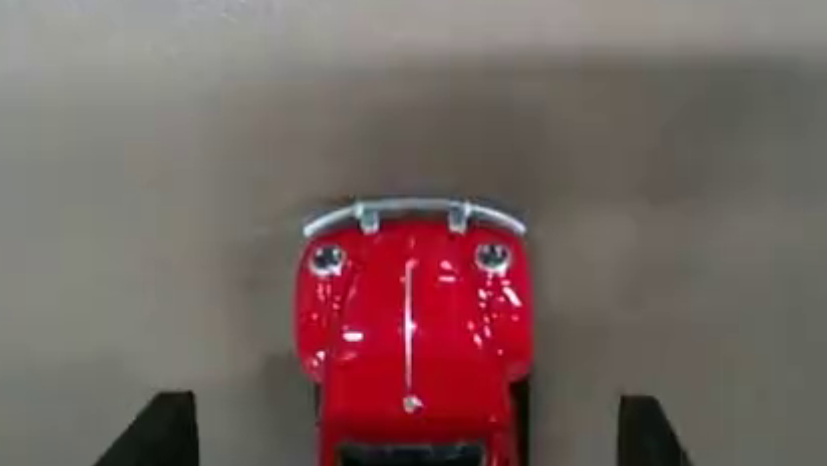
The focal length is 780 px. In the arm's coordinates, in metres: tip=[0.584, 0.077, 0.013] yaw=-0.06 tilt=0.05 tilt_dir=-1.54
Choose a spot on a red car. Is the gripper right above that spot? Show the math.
Red car: pixel (412, 412)
Where the gripper would land: (411, 412)
Error right in the image ≈ 0.002 m
Error up in the image ≈ 0.010 m
Image right, in the arm's axes = (cos(yaw), sin(yaw)) = (cos(-0.06), sin(-0.06)) = (0.998, -0.060)
Image up, in the arm's axes = (-sin(yaw), cos(yaw)) = (0.060, 0.998)
Move = error right × image right + error up × image up = 0.002 × (0.998, -0.060) + 0.010 × (0.060, 0.998) = (0.003, 0.010) m
Goal = tip + move = (0.584, 0.077) + (0.003, 0.010) = (0.587, 0.087) m
Distance to move = √(0.003² + 0.010²) = 0.010 m
Lined up (within 0.02 m)? 0.010 < 0.02, so yes
